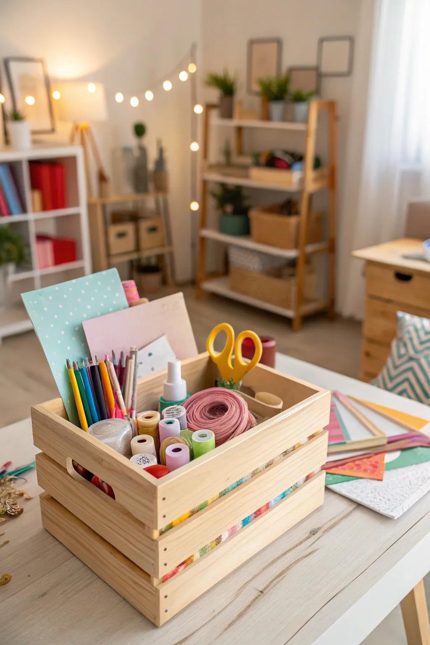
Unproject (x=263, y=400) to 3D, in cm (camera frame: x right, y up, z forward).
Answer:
(9, -14, 110)

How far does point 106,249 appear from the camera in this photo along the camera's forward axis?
3.96 m

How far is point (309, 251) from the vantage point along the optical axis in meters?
3.63

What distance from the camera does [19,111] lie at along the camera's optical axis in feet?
11.4

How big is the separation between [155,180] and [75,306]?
3248 millimetres

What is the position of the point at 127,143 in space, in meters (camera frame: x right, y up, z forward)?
(-0.58, 1.20, 4.11)

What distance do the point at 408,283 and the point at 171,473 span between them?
6.47ft

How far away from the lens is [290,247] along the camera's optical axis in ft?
11.6

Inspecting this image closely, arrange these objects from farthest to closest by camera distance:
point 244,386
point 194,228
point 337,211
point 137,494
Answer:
point 194,228 → point 337,211 → point 244,386 → point 137,494

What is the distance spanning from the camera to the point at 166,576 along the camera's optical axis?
792 mm

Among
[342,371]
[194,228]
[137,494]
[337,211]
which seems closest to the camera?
[137,494]

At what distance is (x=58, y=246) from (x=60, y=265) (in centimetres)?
11

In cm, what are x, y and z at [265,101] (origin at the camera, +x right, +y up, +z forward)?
(31, 134, 373)

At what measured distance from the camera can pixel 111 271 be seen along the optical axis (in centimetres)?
112

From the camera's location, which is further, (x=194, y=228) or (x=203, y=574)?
(x=194, y=228)

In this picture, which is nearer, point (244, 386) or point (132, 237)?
point (244, 386)

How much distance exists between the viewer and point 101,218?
3871 mm

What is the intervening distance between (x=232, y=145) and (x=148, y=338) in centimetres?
341

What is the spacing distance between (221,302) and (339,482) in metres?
3.12

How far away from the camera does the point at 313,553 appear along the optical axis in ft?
3.05

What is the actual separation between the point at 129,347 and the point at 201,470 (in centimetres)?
39

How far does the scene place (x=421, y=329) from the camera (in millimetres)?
1910

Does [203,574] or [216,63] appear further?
[216,63]
